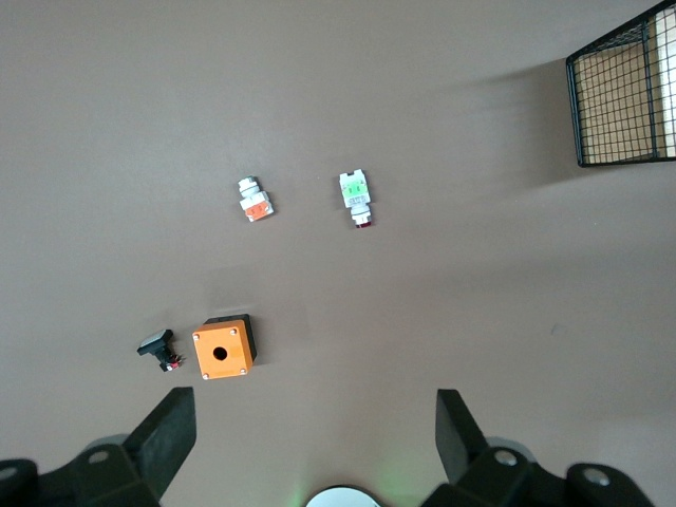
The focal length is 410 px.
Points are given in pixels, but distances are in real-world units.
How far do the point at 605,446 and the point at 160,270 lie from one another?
2.638 feet

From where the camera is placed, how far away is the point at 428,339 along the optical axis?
2.188ft

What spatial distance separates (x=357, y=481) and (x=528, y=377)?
348mm

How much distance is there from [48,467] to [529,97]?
1.023 metres

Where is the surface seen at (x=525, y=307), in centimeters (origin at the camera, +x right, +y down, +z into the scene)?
(29.4, 8.0, 65.1)

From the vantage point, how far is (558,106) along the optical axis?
0.592m

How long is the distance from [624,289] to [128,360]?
32.32 inches

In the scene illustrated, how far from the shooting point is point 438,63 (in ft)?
1.926

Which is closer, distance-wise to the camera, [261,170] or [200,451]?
[261,170]

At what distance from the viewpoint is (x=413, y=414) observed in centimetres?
69.4

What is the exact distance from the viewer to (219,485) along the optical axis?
28.92 inches

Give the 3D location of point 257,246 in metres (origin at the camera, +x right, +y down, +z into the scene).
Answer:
(-0.133, -0.018, 0.647)

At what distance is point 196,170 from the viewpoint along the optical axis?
2.058ft

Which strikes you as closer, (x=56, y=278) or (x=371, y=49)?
(x=371, y=49)

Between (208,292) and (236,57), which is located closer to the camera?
(236,57)

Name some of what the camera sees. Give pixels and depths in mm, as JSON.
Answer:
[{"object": "small black knob", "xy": [160, 346], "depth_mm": 654}]

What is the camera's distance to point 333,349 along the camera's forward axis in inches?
26.61

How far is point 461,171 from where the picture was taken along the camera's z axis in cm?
61.5
